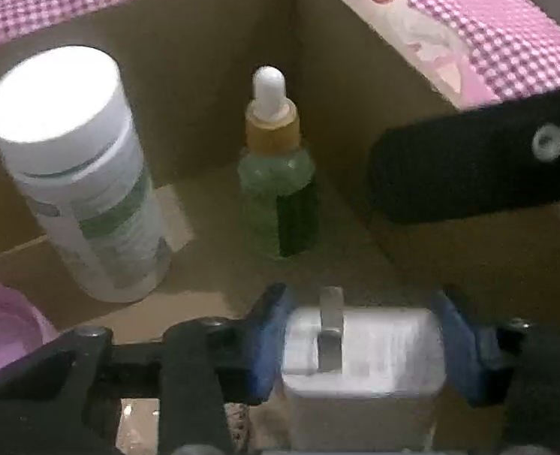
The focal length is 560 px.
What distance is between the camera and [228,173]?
0.959 feet

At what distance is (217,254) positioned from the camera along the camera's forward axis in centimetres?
26.3

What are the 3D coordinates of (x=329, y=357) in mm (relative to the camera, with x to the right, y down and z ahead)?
(10, 29, 124)

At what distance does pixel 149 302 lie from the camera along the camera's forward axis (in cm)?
25.0

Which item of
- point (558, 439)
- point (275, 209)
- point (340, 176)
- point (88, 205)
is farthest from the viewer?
point (340, 176)

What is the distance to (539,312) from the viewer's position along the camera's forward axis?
159 millimetres

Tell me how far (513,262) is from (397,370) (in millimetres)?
66

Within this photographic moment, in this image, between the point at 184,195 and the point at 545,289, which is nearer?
the point at 545,289

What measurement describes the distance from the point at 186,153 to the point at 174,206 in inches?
1.07

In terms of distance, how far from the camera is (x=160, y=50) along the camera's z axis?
231mm

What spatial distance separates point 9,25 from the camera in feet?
1.197

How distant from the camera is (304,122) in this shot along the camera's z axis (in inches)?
11.13

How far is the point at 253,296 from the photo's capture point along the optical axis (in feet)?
0.820

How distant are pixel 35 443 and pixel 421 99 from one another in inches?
6.08

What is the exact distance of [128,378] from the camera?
99 millimetres

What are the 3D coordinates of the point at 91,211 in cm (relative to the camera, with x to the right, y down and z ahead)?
(-6.9, -0.5, 19.8)

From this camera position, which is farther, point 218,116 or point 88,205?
point 218,116

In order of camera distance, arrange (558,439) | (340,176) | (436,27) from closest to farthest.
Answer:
(558,439) → (340,176) → (436,27)

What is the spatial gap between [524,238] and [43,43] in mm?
192

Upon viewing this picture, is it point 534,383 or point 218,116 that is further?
point 218,116

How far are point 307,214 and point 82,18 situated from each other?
126 mm

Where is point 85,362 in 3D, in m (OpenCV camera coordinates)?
(-0.034, 0.023, 0.090)

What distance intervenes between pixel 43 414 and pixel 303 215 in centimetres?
17.6
